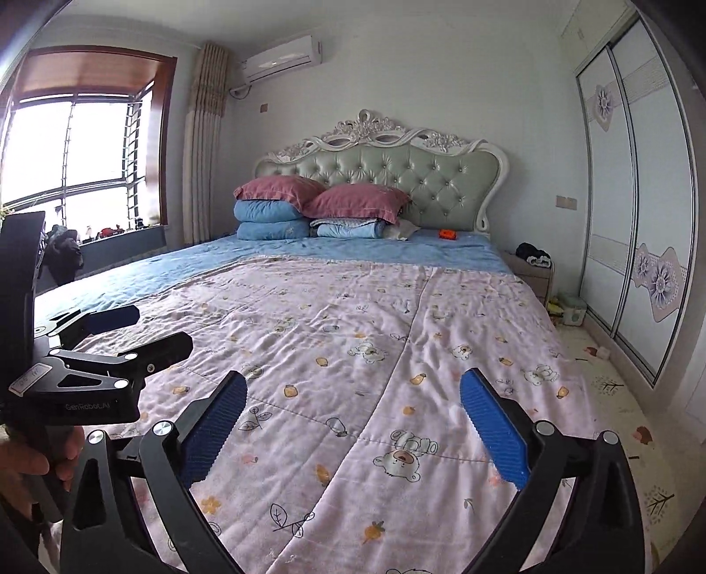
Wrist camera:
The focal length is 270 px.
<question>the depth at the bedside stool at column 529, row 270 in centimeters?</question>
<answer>Approximately 145 cm.</answer>
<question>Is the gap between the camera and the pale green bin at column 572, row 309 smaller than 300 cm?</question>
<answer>Yep.</answer>
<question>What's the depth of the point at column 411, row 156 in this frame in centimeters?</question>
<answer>Approximately 177 cm.</answer>
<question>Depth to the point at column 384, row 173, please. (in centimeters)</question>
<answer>Approximately 187 cm.</answer>
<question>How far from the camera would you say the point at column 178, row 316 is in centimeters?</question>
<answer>Approximately 50 cm.</answer>
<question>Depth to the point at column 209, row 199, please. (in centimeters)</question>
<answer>Approximately 210 cm.</answer>
